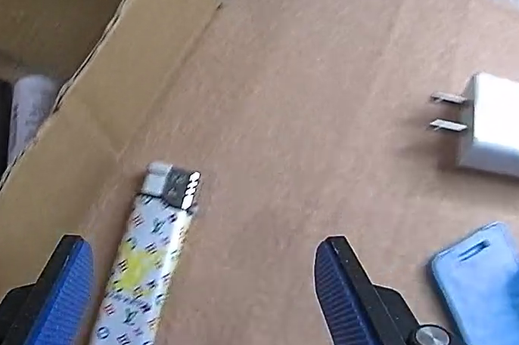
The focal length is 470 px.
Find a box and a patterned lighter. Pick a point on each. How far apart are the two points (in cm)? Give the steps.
Box: pixel (79, 114), depth ≈ 14.7 cm
Patterned lighter: pixel (144, 272), depth ≈ 16.3 cm
Offset across the image ≈ 6.0 cm
Depth offset = 16.3 − 14.7 = 1.6 cm
Straight-line distance = √(offset across the image² + depth offset²) = √(6.0² + 1.6²) = 6.2 cm
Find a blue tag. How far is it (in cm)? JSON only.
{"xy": [484, 291], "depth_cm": 14.3}
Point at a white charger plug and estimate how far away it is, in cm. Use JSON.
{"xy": [514, 137], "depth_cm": 14.9}
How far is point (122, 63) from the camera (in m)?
0.159
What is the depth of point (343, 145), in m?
0.184
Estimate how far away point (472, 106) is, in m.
0.160
